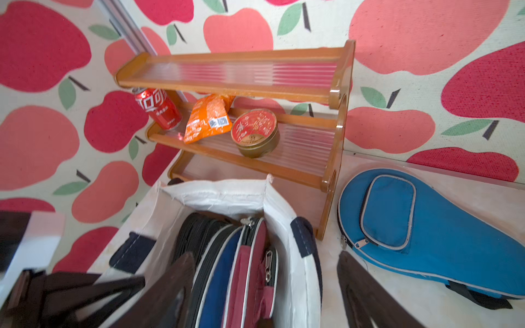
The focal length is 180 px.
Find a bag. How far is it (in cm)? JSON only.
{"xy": [403, 227], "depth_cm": 34.4}
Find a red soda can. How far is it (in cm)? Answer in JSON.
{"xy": [154, 100], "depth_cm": 44.7}
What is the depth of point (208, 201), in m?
0.272
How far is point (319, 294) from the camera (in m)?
0.194
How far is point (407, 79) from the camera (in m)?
0.345
